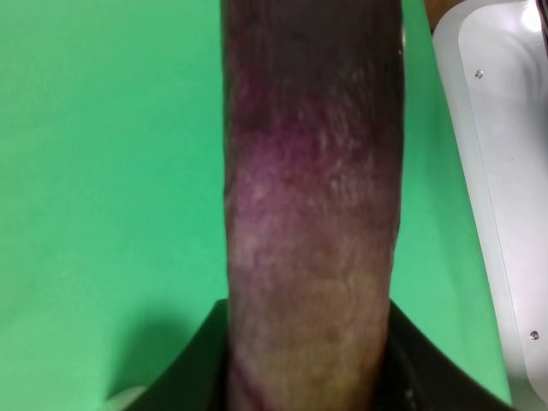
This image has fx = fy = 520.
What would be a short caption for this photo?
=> Long purple object held over green
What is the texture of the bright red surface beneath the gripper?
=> The surface is green rather than red, and it looks mostly smooth.
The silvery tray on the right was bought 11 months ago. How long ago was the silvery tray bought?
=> It was bought 11 months ago.
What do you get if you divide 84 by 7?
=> Dividing 84 by 7 gives 12.
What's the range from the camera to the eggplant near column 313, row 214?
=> About 7.9 centimetres from the camera.
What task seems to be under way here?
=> The gripper seems to be picking up or moving a long, purple, eggplant-like object.
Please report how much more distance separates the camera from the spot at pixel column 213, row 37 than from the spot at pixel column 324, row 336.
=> Around 30.7 centimetres deeper.
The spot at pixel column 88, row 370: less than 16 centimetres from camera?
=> No
